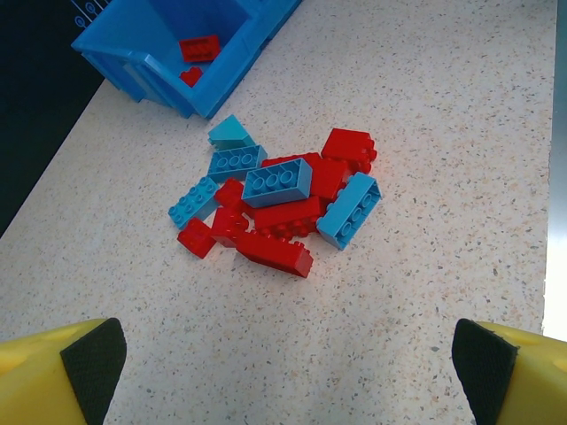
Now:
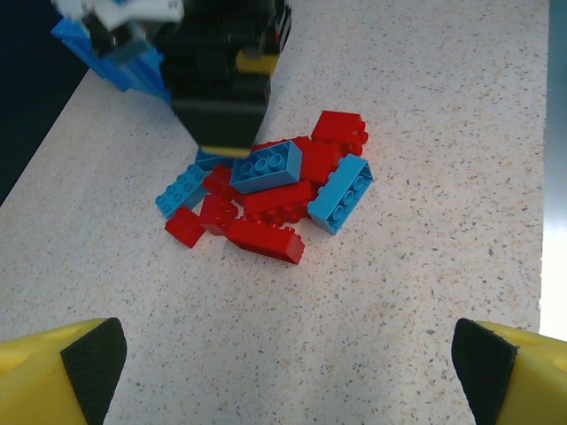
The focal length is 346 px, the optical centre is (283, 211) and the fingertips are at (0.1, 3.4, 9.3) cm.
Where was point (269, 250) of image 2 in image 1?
[278, 264]
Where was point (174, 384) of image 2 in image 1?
[184, 392]
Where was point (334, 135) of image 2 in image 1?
[343, 153]
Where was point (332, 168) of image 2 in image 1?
[341, 185]
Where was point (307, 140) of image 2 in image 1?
[317, 157]
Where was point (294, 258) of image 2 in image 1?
[303, 271]
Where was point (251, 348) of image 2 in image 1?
[259, 359]
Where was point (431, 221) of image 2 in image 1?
[436, 240]
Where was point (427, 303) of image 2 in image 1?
[432, 320]
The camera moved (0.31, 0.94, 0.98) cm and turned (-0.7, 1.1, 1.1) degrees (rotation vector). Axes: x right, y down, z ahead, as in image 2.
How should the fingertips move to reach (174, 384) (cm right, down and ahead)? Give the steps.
In image 1: (184, 392)
Lens distortion: small
Corrected for the turn = (184, 392) rotated by (0.7, -1.1, -1.1) degrees = (181, 390)
Disparity in x = 181 - 174 = 7 px, too small to triangulate
Depth by eye ~ 29.7 cm
Right of the camera ~ -9.4 cm
Down from the camera ~ 15.0 cm
Offset = (right, down, depth) - fingertips = (-9.4, 15.0, 29.7) - (0.1, 3.4, 9.3) = (-9.5, 11.6, 20.4) cm
If I closed now, would that point be between the fingertips? no
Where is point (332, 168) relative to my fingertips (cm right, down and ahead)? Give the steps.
In image 1: (341, 185)
Lens distortion: small
Corrected for the turn = (341, 185) rotated by (0.7, -1.1, -1.1) degrees = (334, 180)
Disparity in y = 180 - 168 = 12 px
Pixels from centre = 180 - 211 = -31 px
Depth = (focal length * move down - pixels from centre * move ahead) / disparity = (346 * 0.94 - (-31) * 0.98) / 12 = (325.24 - (-30.38)) / 12 = 355.62 / 12 = 29.6 cm
Right of the camera = (x - centre x) * depth / focal length = (332 - 283) * 29.6 / 346 = 4.2 cm
Down from the camera = (y - centre y) * depth / focal length = (168 - 211) * 29.6 / 346 = -3.7 cm
Offset = (right, down, depth) - fingertips = (4.2, -3.7, 29.6) - (0.1, 3.4, 9.3) = (4.1, -7.1, 20.3) cm
If I closed now, would that point be between the fingertips? no
